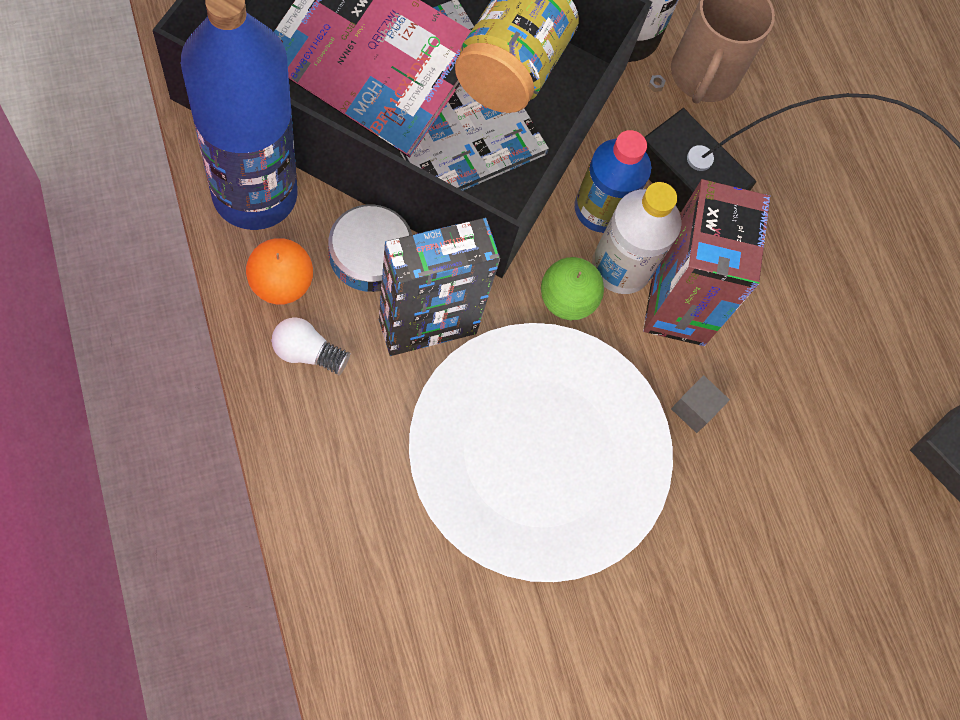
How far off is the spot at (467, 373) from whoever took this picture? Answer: approximately 1106 millimetres
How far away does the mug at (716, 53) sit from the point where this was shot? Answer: approximately 1169 millimetres
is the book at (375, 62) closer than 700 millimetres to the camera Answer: no
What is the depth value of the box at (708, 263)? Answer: approximately 1007 millimetres
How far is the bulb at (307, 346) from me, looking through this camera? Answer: approximately 1071 millimetres
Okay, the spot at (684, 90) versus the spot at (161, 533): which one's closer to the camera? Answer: the spot at (684, 90)
